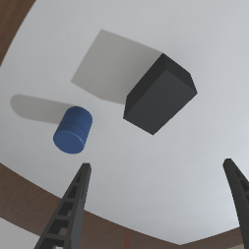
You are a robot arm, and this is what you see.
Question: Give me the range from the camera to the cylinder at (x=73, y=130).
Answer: Around 21.9 centimeters.

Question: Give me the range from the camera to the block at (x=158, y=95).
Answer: Around 18.0 centimeters.

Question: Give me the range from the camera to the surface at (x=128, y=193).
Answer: Around 38.1 centimeters.

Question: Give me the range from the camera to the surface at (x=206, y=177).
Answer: Around 32.8 centimeters.

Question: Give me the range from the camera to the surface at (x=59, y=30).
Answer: Around 18.9 centimeters.

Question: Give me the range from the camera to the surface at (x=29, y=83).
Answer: Around 23.6 centimeters.

